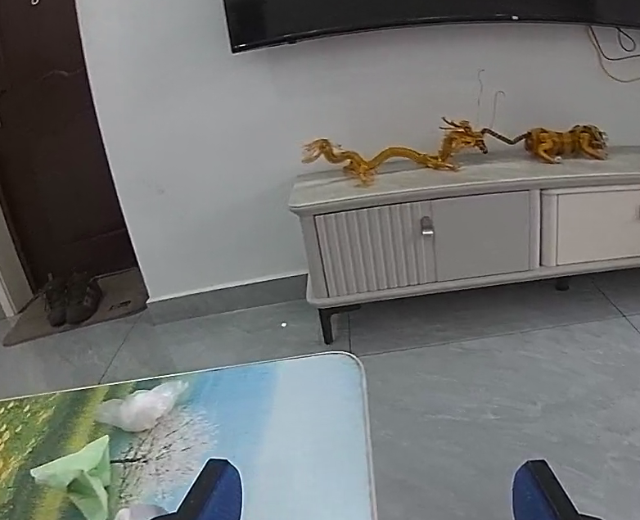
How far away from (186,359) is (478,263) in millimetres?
893

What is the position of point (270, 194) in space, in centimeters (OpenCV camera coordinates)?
(-15.3, -20.3, 154.1)

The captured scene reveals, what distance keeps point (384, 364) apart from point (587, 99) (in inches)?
40.83

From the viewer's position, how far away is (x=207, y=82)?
1411 mm

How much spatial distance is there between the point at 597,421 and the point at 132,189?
57.97 inches

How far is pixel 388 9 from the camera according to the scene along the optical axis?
125.1cm

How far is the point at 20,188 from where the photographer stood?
7.188ft

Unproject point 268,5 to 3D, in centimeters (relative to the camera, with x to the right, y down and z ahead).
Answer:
(-15.5, -69.9, 124.9)

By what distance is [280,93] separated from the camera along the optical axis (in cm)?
142.0

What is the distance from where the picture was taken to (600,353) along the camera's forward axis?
110.5 centimetres

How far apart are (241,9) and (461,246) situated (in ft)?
2.885

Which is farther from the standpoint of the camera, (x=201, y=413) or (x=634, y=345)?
(x=634, y=345)

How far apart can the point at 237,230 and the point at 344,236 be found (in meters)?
0.468

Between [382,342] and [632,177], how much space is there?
2.735 ft

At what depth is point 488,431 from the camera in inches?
37.53

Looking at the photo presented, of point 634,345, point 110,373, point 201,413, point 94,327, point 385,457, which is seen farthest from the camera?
point 94,327

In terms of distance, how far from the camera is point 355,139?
4.794 feet

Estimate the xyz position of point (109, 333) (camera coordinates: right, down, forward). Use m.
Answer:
(-0.784, 0.246, 1.739)

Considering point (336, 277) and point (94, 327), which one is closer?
point (336, 277)

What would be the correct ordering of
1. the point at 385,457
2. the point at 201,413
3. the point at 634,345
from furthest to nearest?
the point at 634,345 > the point at 385,457 > the point at 201,413

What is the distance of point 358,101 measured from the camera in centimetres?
141.9

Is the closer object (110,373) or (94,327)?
(110,373)

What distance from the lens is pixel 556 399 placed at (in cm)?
99.5
